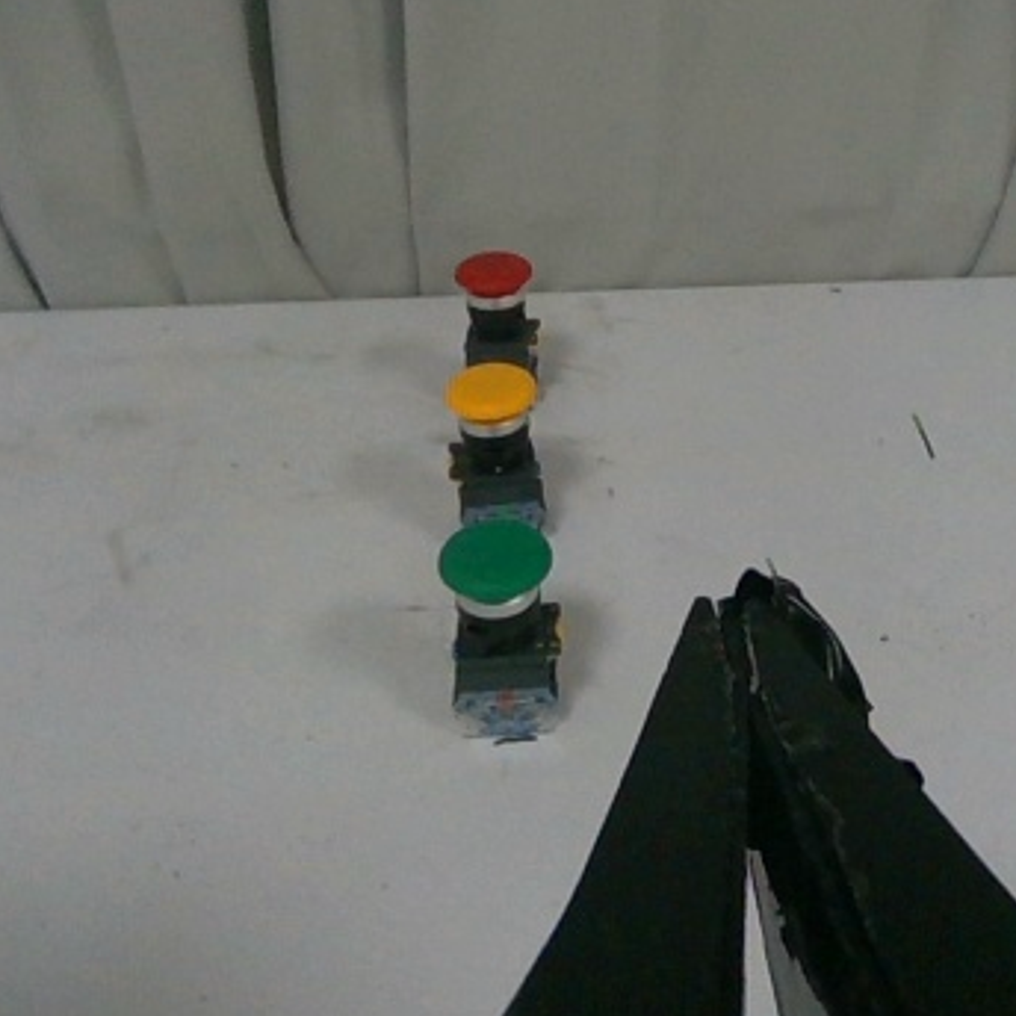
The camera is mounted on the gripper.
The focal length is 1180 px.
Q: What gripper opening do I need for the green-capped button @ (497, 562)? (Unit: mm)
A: 36 millimeters
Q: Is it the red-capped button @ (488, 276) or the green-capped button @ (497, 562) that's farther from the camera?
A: the red-capped button
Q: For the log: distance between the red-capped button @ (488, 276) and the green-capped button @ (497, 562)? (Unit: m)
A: 0.211 meters
